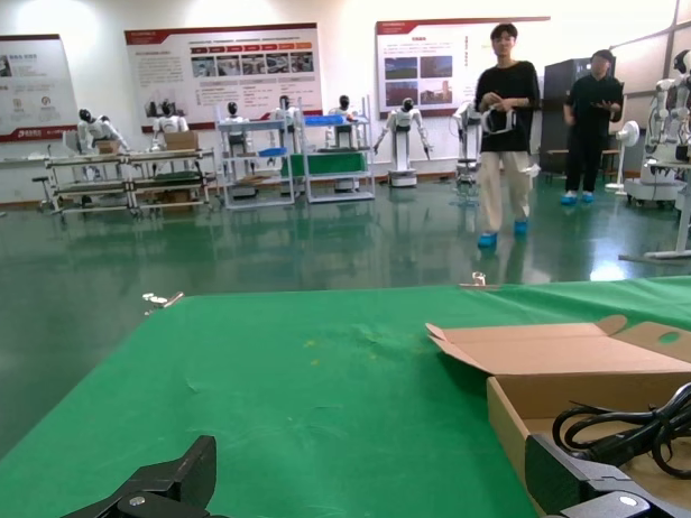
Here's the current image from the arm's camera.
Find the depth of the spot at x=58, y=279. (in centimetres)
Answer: 330
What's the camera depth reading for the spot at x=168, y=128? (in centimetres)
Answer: 541
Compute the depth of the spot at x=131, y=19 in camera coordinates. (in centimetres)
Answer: 558
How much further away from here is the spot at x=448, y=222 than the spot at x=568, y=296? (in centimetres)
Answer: 347
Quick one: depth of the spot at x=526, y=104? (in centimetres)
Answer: 323
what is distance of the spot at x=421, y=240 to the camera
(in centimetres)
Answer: 375
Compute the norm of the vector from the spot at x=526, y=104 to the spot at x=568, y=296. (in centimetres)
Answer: 289
